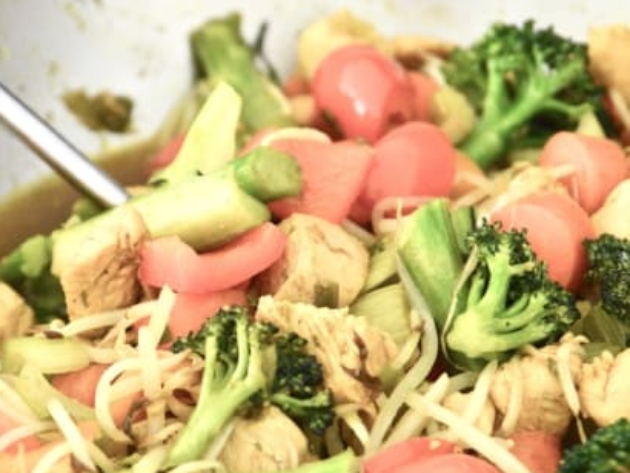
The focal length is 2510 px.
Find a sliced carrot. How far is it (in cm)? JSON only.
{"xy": [209, 263], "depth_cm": 65.7}
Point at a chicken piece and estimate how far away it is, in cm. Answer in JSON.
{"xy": [337, 346], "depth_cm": 62.9}
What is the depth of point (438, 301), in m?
0.654
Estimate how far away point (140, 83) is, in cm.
77.7
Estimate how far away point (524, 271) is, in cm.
63.8
